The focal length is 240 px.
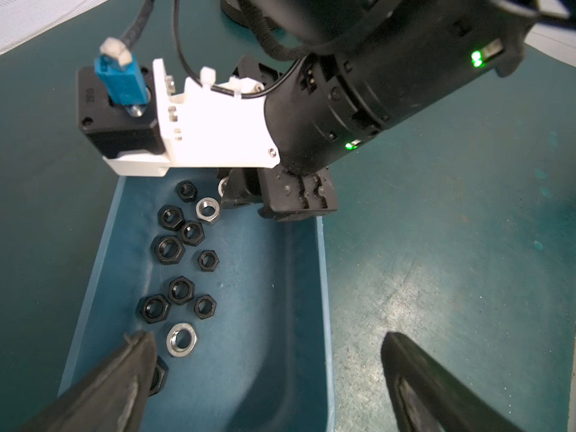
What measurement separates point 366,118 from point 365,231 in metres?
0.174

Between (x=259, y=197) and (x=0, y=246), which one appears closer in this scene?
(x=259, y=197)

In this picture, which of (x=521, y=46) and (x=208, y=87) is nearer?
(x=521, y=46)

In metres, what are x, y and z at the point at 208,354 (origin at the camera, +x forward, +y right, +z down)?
(0.203, -0.068, 0.110)

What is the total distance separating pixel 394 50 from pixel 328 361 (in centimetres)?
16.9

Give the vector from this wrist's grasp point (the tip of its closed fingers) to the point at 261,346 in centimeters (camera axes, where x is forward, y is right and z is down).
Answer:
(11.8, -1.7, 6.0)

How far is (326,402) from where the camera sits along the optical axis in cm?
16.1

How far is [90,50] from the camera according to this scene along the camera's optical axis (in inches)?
11.14

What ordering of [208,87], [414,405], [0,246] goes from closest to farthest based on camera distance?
[414,405], [208,87], [0,246]

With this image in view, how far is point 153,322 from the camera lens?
0.655 ft

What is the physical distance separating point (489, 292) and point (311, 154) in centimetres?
27.7

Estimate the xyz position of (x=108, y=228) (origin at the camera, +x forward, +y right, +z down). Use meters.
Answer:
(0.161, -0.127, 0.008)

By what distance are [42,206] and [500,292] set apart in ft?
1.591

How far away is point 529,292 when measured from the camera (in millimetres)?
299

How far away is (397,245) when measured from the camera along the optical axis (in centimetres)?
28.3

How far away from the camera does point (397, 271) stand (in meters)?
0.272

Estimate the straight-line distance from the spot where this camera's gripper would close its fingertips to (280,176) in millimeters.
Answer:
90

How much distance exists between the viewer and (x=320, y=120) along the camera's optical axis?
12.5 cm

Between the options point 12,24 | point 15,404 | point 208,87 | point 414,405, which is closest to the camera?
point 414,405

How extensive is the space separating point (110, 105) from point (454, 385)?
0.501 ft

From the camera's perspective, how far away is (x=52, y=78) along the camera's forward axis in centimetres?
25.9

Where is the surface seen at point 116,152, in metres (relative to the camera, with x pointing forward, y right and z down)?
(0.109, -0.083, -0.029)

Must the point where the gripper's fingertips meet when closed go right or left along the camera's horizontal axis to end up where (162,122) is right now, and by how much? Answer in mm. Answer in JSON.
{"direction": "left", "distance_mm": 51}

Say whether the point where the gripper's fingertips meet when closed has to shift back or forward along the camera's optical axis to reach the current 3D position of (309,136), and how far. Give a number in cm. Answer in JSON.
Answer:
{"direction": "forward", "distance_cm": 3.7}

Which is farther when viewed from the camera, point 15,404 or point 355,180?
point 355,180

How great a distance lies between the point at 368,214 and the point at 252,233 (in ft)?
0.446

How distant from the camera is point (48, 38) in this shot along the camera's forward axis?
10.84 inches
